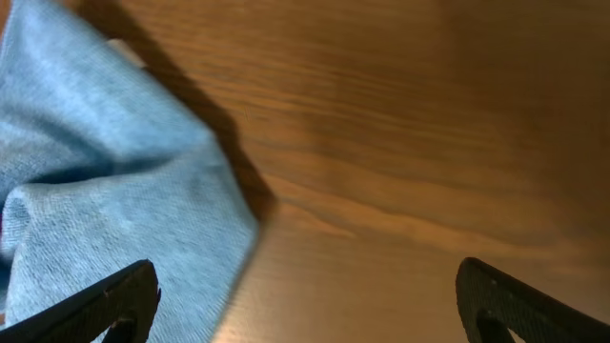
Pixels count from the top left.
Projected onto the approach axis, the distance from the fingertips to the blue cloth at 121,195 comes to 10.1 cm.
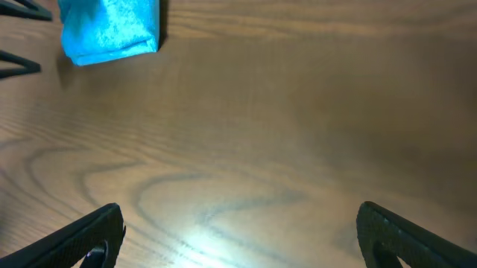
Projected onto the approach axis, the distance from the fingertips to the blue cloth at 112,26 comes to 28.9 cm.
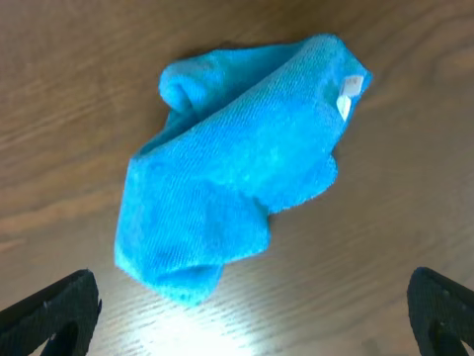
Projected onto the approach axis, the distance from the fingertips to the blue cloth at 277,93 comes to 13.3 cm.
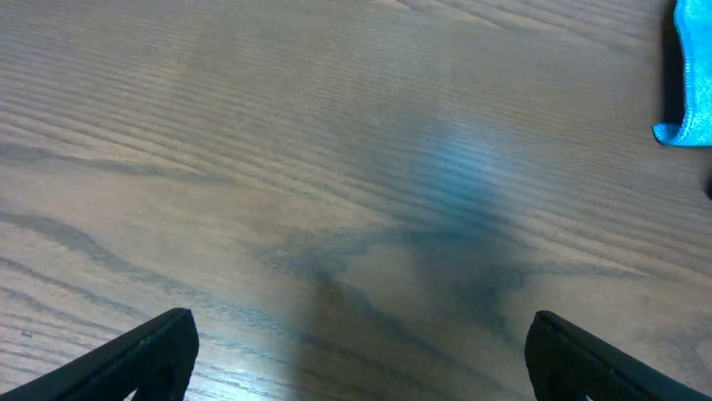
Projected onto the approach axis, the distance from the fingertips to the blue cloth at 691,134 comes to 15.8 cm.
